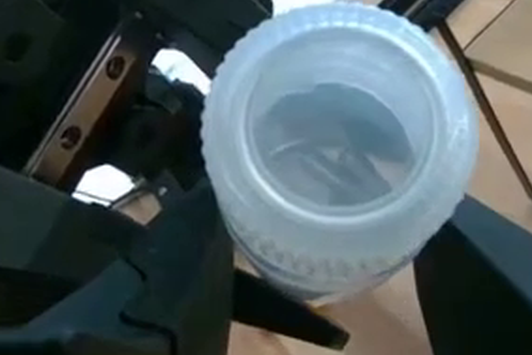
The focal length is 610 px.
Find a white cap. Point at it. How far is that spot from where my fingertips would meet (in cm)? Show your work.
Where the fingertips would meet: pixel (326, 201), depth ≈ 10.9 cm
White cap: pixel (339, 115), depth ≈ 7.8 cm
Forward = object depth − fingertip depth = 7.8 − 10.9 = -3.1 cm
Right of the fingertips ≈ -0.1 cm
Down from the fingertips ≈ -1.6 cm
Total distance = √(forward² + right² + down²) = √((-3.1)² + (-0.1)² + (-1.6)²) = 3.5 cm
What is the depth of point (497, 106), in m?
0.511
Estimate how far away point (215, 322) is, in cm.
8.2
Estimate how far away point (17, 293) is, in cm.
12.5
